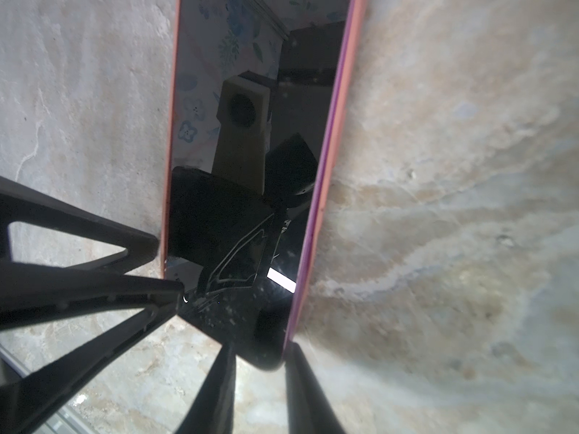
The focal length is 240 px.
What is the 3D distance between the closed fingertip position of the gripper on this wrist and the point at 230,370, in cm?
1.9

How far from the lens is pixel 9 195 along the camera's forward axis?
0.270ft

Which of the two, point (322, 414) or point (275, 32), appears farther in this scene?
point (275, 32)

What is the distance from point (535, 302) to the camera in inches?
3.41

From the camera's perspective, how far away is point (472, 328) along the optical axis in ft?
0.305

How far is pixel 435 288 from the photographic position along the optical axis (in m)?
0.094

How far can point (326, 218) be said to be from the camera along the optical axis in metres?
0.101

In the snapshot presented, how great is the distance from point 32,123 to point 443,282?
25.4 centimetres

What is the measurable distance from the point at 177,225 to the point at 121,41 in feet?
0.314

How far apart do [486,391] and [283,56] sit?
0.135 metres

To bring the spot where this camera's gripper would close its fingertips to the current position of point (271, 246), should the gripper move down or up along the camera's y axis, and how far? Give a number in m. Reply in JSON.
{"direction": "up", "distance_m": 0.039}

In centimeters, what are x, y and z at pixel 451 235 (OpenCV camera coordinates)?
(5.4, 0.6, 9.0)

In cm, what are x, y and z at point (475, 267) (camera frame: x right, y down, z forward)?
(6.1, 1.6, 9.0)

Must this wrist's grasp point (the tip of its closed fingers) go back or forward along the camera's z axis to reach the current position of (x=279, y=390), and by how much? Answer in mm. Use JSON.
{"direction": "forward", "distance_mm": 30}

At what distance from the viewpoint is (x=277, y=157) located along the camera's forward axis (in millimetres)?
97

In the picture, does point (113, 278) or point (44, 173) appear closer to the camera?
point (113, 278)

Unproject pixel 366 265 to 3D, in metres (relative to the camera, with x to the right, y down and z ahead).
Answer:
(0.029, 0.018, 0.100)

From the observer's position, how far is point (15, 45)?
142 millimetres

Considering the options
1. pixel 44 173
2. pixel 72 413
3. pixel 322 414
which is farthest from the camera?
pixel 72 413

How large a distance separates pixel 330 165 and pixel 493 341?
0.079 m

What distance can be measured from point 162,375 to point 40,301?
4.67 inches

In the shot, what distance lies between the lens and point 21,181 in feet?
0.541

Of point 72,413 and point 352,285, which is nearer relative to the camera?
point 352,285

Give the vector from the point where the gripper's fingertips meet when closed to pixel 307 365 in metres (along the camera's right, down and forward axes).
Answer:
(0.018, -0.006, -0.014)

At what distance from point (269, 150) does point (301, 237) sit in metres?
0.035

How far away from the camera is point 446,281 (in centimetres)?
9.3

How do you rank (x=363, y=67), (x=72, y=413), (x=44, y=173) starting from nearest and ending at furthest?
(x=363, y=67), (x=44, y=173), (x=72, y=413)
